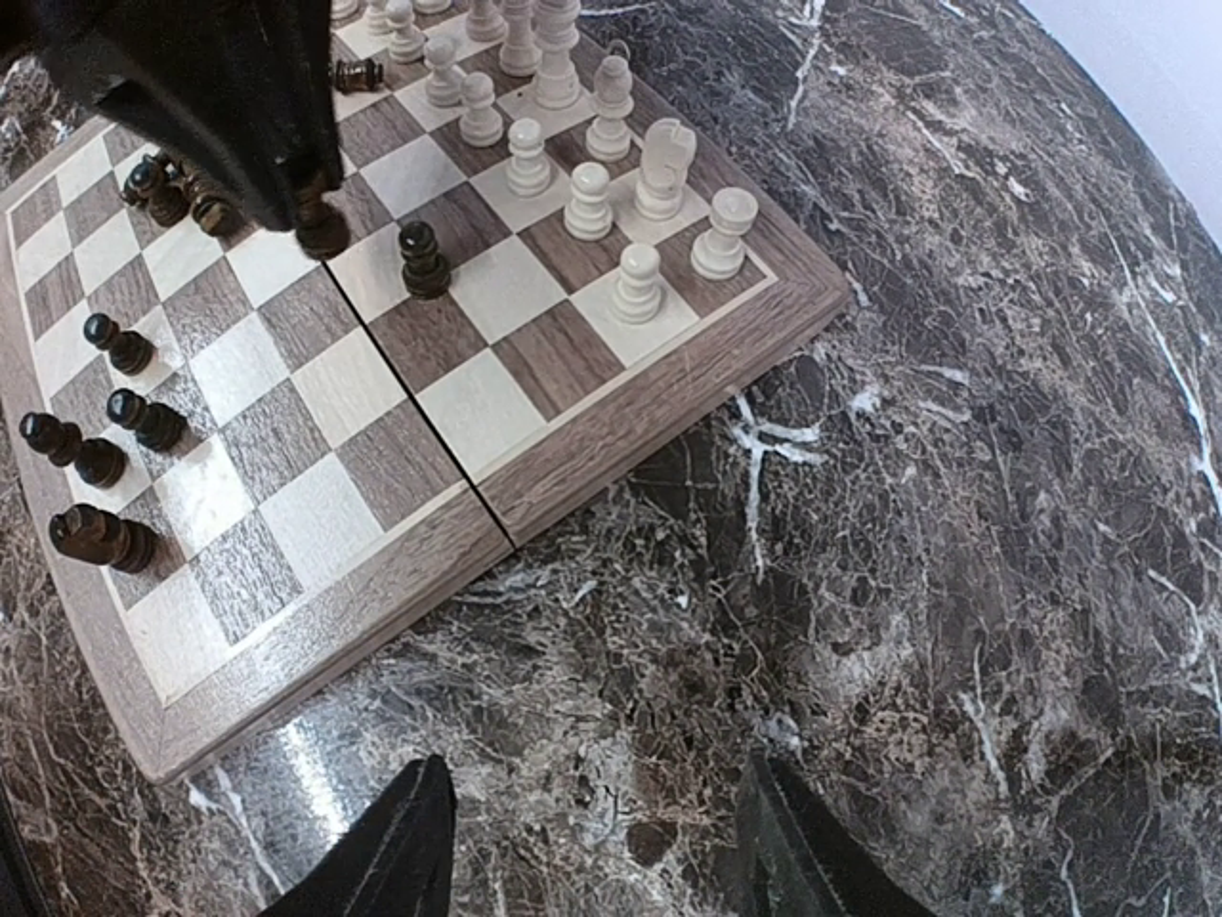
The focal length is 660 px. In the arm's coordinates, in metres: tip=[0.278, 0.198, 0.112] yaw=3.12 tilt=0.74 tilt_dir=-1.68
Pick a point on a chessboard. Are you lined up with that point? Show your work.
Chessboard: pixel (384, 440)
Where the gripper would land if lowered vertically: (573, 722)
Error right in the image ≈ -0.057 m
Error up in the image ≈ 0.082 m
Image right, in the arm's axes = (cos(yaw), sin(yaw)) = (cos(3.12), sin(3.12)) = (-1.000, 0.022)
Image up, in the arm's axes = (-sin(yaw), cos(yaw)) = (-0.022, -1.000)
Move = error right × image right + error up × image up = -0.057 × (-1.000, 0.022) + 0.082 × (-0.022, -1.000) = (0.055, -0.083) m
Goal = tip + move = (0.278, 0.198) + (0.055, -0.083) = (0.333, 0.115) m
Distance to move = √(0.055² + (-0.083)²) = 0.100 m
Lined up (within 0.02 m)? 0.100 ≥ 0.02, so no
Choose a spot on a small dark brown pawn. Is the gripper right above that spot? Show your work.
Small dark brown pawn: pixel (159, 425)
Where the gripper would land if lowered vertically: (573, 722)
Error right in the image ≈ -0.133 m
Error up in the image ≈ 0.084 m
Image right, in the arm's axes = (cos(yaw), sin(yaw)) = (cos(3.12), sin(3.12)) = (-1.000, 0.022)
Image up, in the arm's axes = (-sin(yaw), cos(yaw)) = (-0.022, -1.000)
Move = error right × image right + error up × image up = -0.133 × (-1.000, 0.022) + 0.084 × (-0.022, -1.000) = (0.131, -0.087) m
Goal = tip + move = (0.278, 0.198) + (0.131, -0.087) = (0.409, 0.111) m
Distance to move = √(0.131² + (-0.087)²) = 0.157 m
Lined up (within 0.02 m)? 0.157 ≥ 0.02, so no
